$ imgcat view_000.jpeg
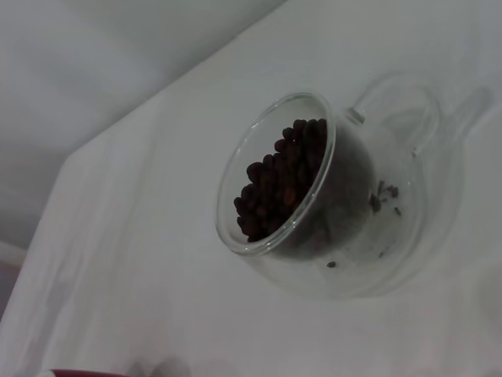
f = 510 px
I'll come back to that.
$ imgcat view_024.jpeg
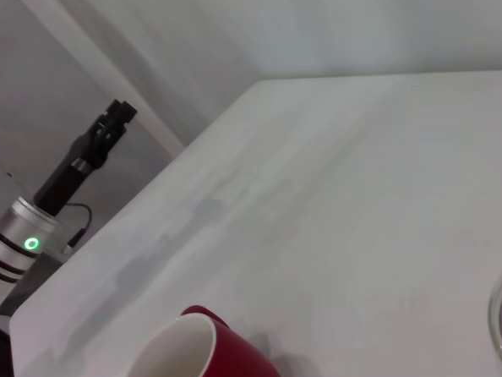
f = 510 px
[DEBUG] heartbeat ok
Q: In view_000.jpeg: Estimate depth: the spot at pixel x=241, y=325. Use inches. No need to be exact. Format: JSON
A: {"answer_in": 13}
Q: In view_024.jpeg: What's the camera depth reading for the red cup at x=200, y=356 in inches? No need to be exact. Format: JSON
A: {"answer_in": 14}
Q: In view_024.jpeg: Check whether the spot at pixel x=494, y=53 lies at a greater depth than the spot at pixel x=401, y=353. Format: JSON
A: {"answer": true}
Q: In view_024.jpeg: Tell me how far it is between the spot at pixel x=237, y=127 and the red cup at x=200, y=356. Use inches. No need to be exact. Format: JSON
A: {"answer_in": 19}
